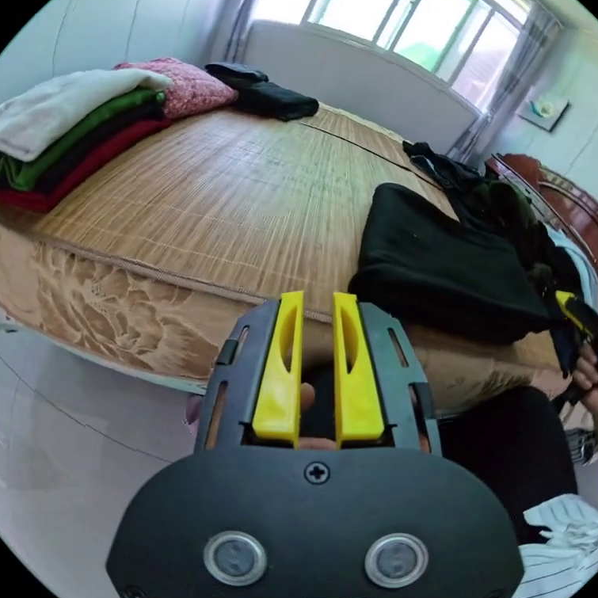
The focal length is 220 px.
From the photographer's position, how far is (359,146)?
77.7 cm

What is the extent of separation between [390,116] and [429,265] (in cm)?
259.3

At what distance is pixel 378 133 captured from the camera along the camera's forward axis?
1.163 m

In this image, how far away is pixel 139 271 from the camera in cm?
23.3

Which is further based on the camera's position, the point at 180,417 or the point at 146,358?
the point at 180,417

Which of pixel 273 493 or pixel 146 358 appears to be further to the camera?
pixel 146 358

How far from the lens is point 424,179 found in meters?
0.810

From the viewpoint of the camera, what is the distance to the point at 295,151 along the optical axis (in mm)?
545

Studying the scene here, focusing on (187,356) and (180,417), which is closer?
(187,356)

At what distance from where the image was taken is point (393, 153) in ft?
2.954

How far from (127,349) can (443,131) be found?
3.171m

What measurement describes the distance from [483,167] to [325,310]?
289.1 cm

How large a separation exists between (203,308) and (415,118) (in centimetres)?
288.9

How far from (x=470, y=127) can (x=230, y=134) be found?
9.510 ft

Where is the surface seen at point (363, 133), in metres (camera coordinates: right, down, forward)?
(0.340, -0.916, 0.998)

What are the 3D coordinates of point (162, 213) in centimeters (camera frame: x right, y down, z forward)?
(-20.8, -12.8, 29.1)

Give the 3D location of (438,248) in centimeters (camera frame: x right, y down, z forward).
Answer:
(25.6, -9.5, 35.5)

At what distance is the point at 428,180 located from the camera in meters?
0.811

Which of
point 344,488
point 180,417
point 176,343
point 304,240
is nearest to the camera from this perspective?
point 344,488

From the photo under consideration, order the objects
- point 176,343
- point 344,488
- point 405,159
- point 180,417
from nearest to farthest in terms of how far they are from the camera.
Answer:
1. point 344,488
2. point 176,343
3. point 180,417
4. point 405,159

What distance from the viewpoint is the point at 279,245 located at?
31.4 centimetres

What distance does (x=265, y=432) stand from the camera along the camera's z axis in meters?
0.062

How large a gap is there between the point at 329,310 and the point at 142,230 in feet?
0.919
